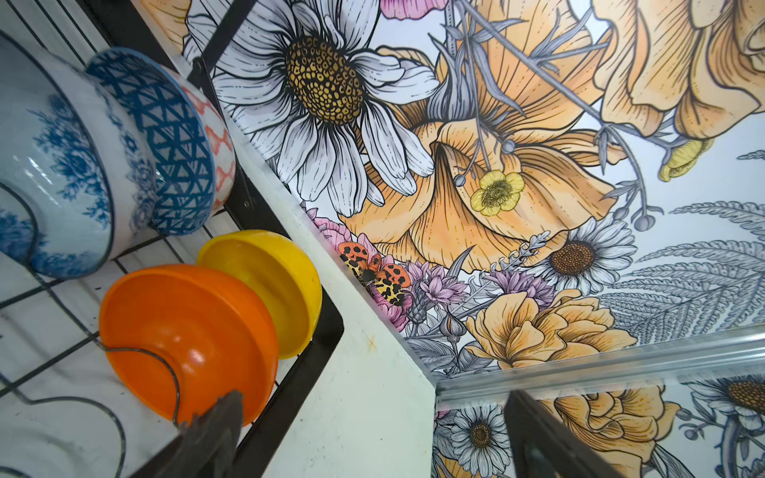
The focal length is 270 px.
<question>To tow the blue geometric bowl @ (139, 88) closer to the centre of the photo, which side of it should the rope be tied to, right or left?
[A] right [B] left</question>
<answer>A</answer>
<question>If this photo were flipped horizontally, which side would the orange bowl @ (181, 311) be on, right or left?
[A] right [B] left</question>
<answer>A</answer>
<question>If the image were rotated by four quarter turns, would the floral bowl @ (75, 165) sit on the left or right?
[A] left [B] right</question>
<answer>A</answer>
